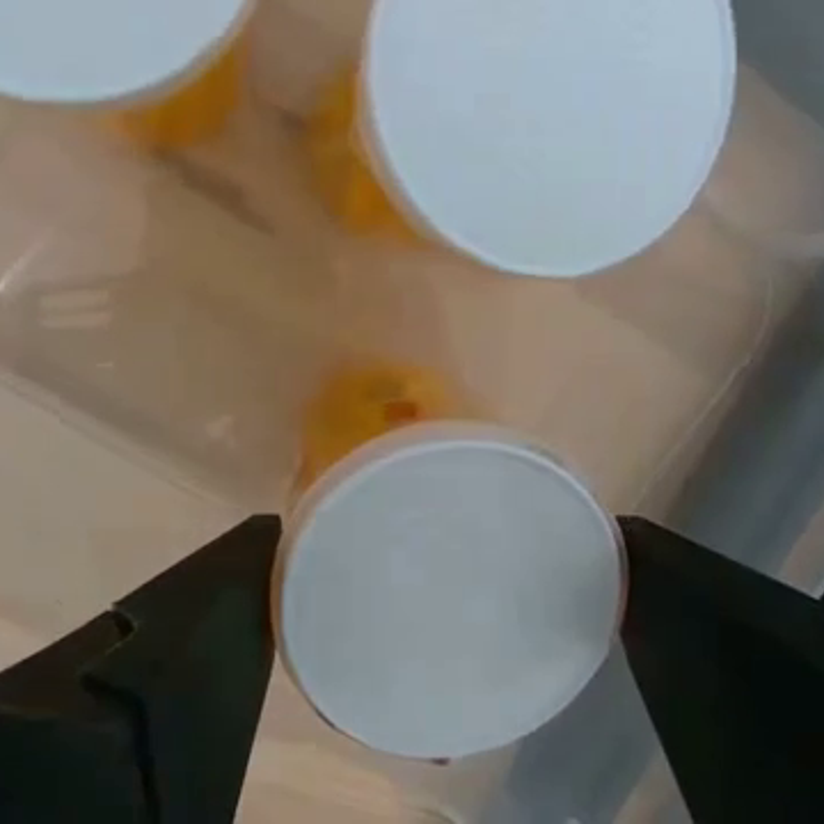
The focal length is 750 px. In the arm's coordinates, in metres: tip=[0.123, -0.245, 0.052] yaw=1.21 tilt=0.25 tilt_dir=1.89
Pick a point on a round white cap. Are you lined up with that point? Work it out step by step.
Round white cap: at (40, 49)
Where the gripper would land: (457, 540)
Error right in the picture ≈ -0.049 m
Error up in the picture ≈ 0.061 m
Picture right, in the arm's axes = (cos(yaw), sin(yaw)) = (cos(1.21), sin(1.21)) = (0.353, 0.936)
Picture up, in the arm's axes = (-sin(yaw), cos(yaw)) = (-0.936, 0.353)
Move = error right × picture right + error up × picture up = -0.049 × (0.353, 0.936) + 0.061 × (-0.936, 0.353) = (-0.074, -0.024) m
New position = tip + move = (0.123, -0.245) + (-0.074, -0.024) = (0.049, -0.269) m
Distance to move = √((-0.074)² + (-0.024)²) = 0.078 m
Lined up (within 0.02 m)? 0.078 ≥ 0.02, so no
